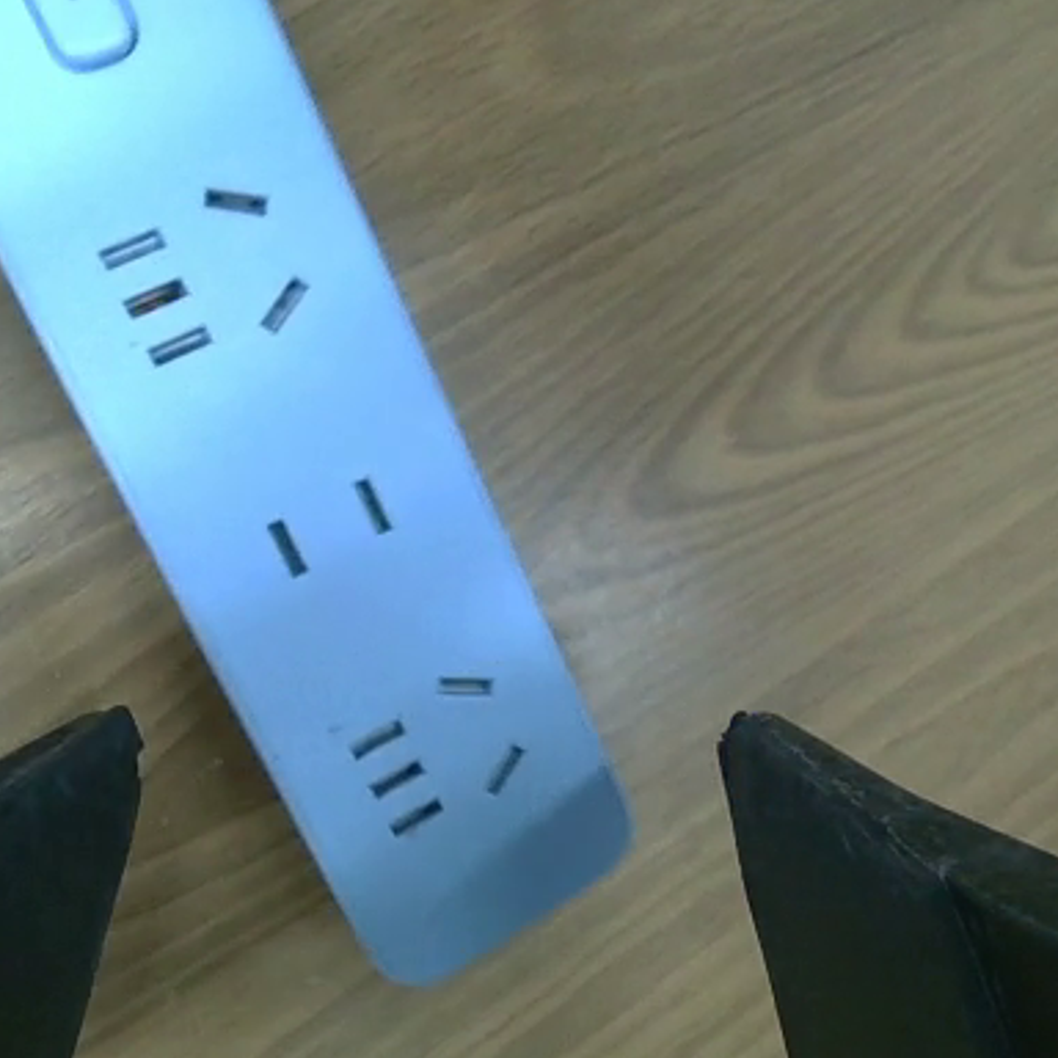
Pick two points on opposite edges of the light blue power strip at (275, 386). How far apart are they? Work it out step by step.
Real span ≈ 4.2 cm
Opposite edges: (110, 473), (408, 317)
Span in pixels = sqrt((408 - 110)^2 + (473 - 317)^2) = 336 px
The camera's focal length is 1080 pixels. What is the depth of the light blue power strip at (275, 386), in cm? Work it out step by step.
Distance = focal length * real span / span in pixels = 1080 * 4.2 / 336 = 13.5 cm
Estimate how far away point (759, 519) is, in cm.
19.0
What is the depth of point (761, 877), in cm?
13.6
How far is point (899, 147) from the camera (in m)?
0.19
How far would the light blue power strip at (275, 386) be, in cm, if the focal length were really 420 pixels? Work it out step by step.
Distance = focal length * real span / span in pixels = 420 * 4.2 / 336 = 5.2 cm
